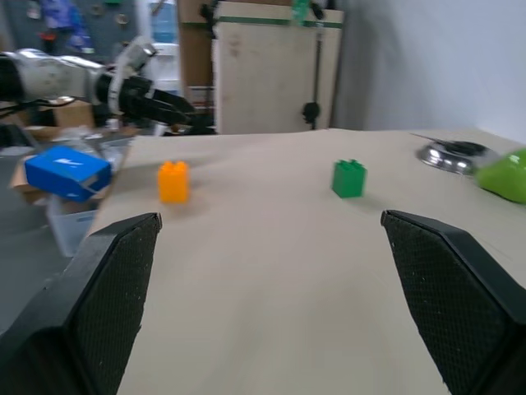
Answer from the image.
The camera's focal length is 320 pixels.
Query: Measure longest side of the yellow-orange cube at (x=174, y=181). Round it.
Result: 2in.
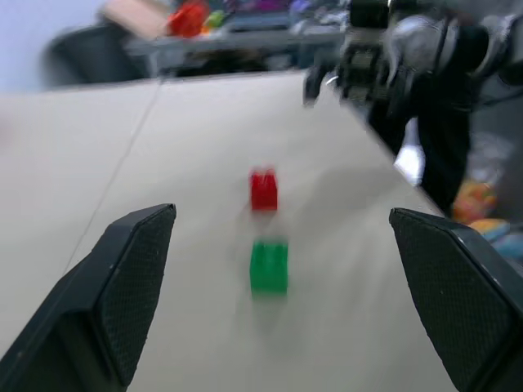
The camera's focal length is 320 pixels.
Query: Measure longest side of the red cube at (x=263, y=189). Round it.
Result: 2in.
